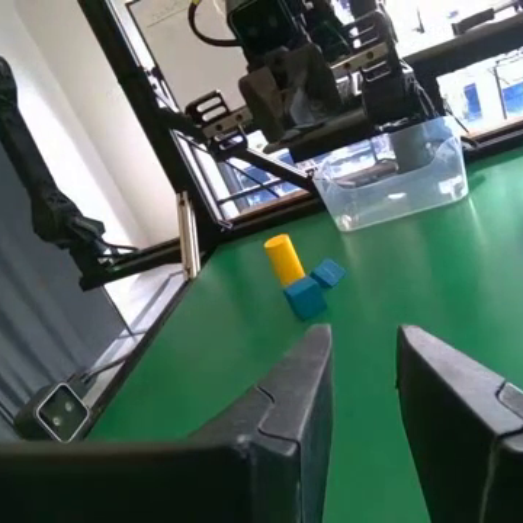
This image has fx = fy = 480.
> How far away along the pointing direction is the yellow cylinder located at x=281, y=252 from the gripper fingertips? [cm] Format: JSON
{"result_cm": 40.6}
> How far is the yellow cylinder located at x=281, y=252 displaced sideways from the gripper fingers? [cm] Format: JSON Positive means right.
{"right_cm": -6.1}
